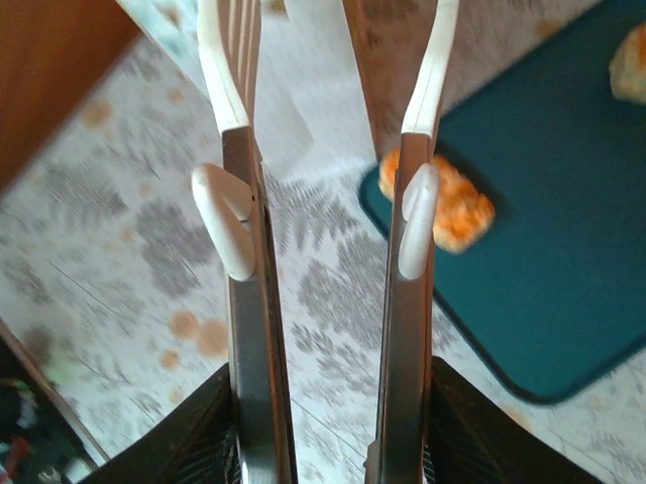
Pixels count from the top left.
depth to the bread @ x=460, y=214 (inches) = 13
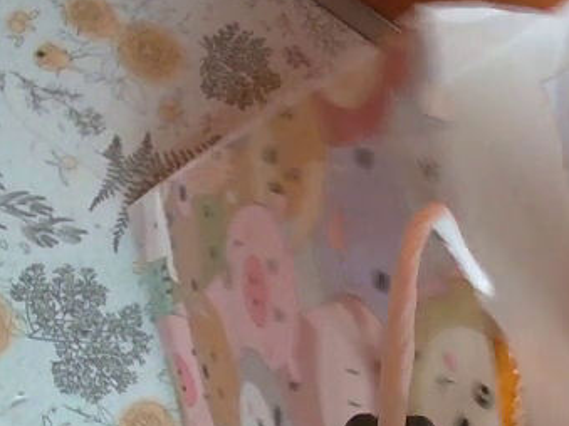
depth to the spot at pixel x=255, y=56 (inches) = 18
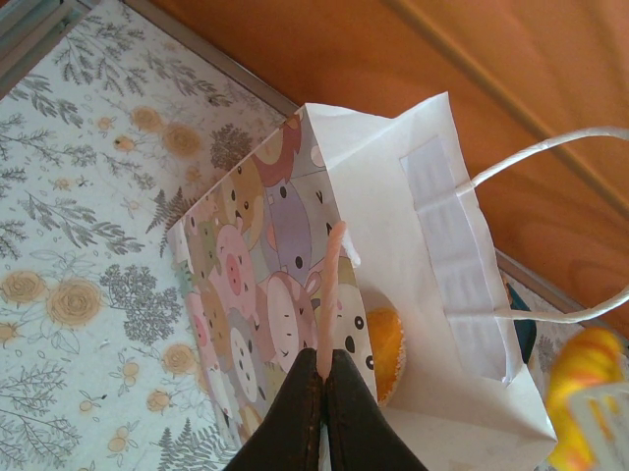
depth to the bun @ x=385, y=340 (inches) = 11
